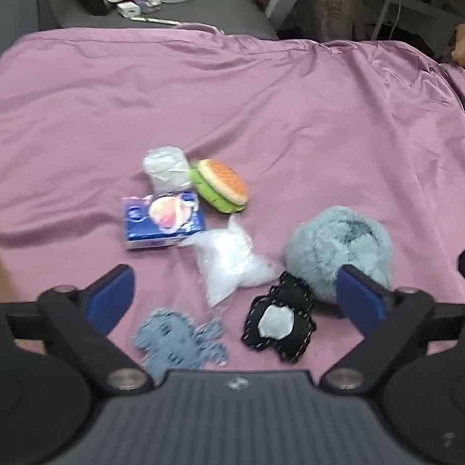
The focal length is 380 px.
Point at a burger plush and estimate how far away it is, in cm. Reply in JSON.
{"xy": [220, 186], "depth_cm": 35.3}
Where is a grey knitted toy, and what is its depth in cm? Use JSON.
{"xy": [181, 341], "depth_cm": 26.9}
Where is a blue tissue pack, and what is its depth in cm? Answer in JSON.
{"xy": [164, 221], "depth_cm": 33.3}
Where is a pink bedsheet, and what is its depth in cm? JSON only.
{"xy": [291, 108], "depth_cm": 49.6}
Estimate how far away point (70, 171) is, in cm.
37.6
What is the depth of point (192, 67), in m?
0.526
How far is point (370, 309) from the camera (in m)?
0.108
